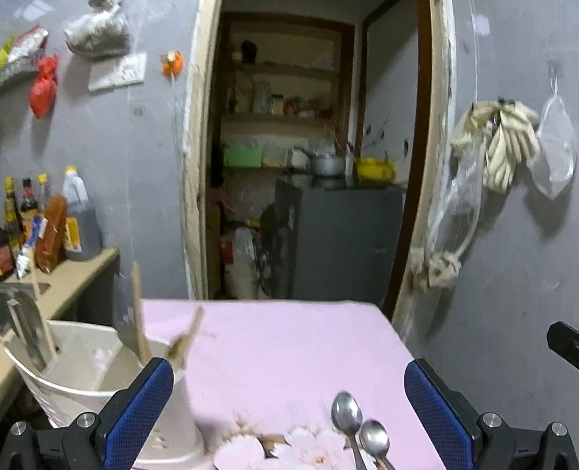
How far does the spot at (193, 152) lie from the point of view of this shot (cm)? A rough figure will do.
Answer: 68
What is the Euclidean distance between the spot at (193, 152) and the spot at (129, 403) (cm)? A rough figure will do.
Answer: 70
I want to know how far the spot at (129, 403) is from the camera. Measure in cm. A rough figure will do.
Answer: 7
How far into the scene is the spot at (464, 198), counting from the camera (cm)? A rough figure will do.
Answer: 65
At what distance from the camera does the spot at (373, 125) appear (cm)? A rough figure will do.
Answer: 158
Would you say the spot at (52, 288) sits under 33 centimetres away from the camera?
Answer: no
